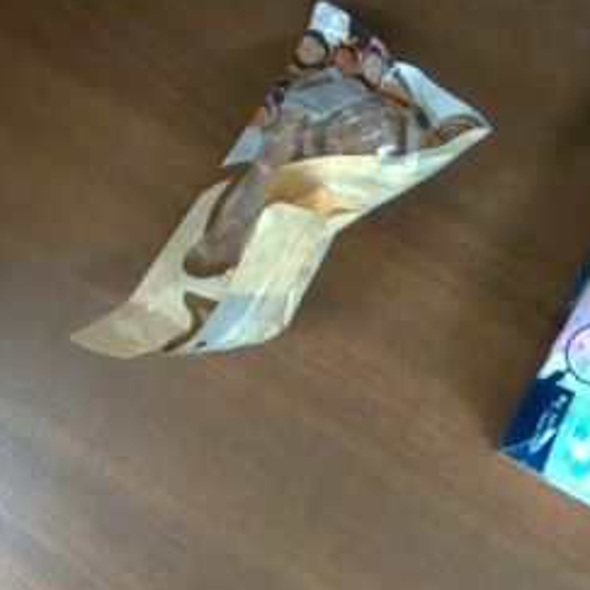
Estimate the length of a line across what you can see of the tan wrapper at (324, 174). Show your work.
True size ~ 16.7 cm
Edges: (195, 350), (406, 63)
Apparent size = sqrt((406 - 195)**2 + (350 - 63)**2) = 356 px
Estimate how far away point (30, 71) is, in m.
0.449
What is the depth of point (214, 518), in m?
0.412
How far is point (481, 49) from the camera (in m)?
0.423
